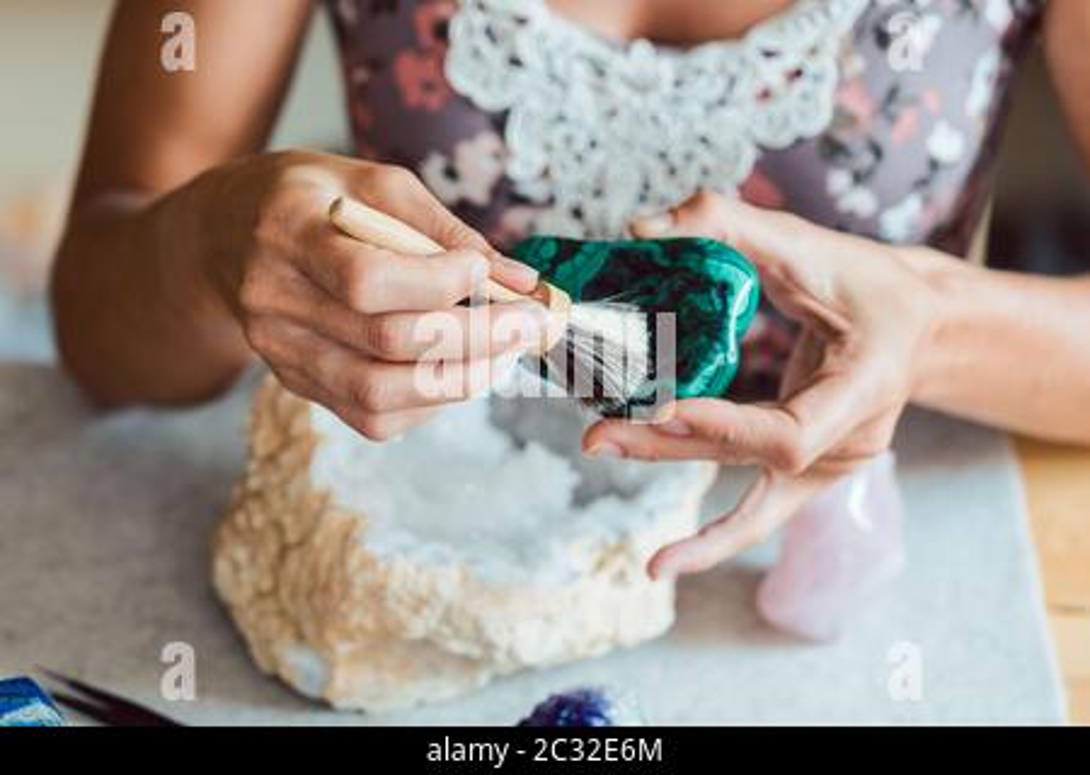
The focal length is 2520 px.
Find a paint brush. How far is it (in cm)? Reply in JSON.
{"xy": [572, 330], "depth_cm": 88.1}
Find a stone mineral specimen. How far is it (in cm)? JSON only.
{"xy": [442, 550], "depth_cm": 95.8}
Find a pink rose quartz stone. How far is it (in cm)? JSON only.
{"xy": [836, 555], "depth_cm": 102.3}
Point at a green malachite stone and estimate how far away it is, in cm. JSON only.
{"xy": [664, 289], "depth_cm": 88.9}
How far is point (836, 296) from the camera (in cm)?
94.8
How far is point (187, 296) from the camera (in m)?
1.053
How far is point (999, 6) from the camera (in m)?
1.063
